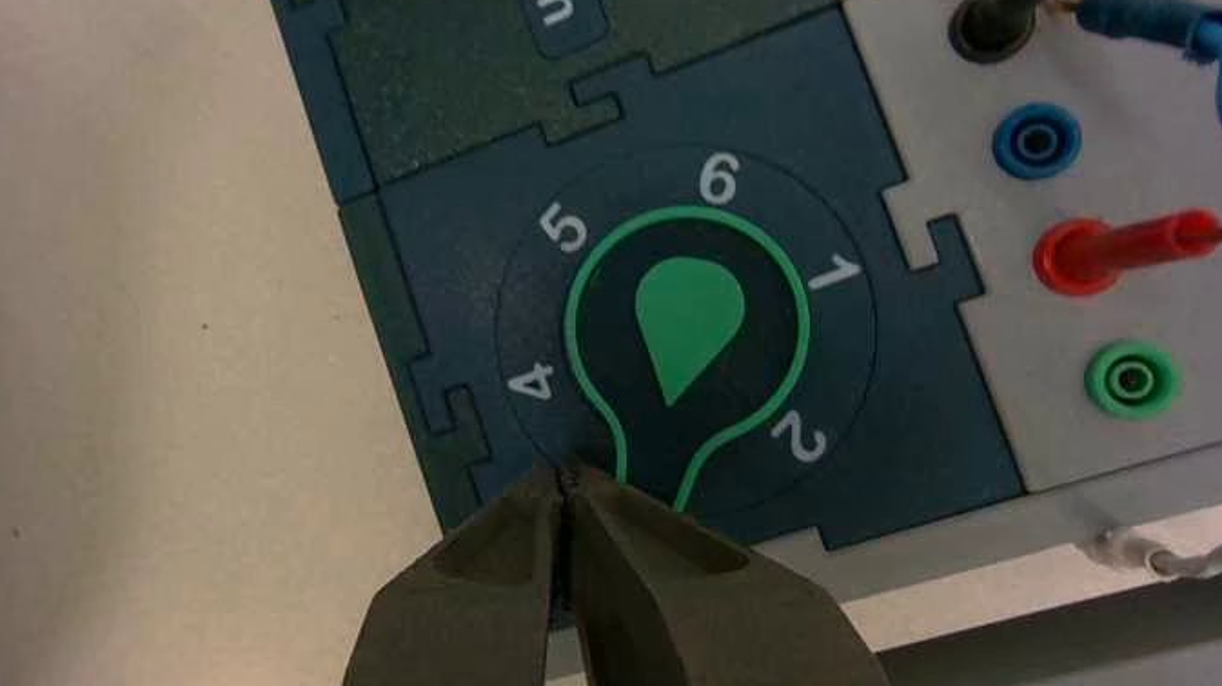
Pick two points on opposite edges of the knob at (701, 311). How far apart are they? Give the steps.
Physical span ≈ 4.5 cm
Opposite edges: (601, 417), (773, 237)
Apparent span = √((773 - 601)² + (417 - 237)²) = 249 px
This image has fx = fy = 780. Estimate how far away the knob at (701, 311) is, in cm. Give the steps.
Distance from the camera = focal length · physical span / apparent span = 780 · 4.5 / 249 = 14.1 cm
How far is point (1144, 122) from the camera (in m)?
0.135
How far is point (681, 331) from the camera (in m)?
0.135
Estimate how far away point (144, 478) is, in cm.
27.2
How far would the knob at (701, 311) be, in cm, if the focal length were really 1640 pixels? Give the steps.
Distance from the camera = focal length · physical span / apparent span = 1640 · 4.5 / 249 = 29.6 cm
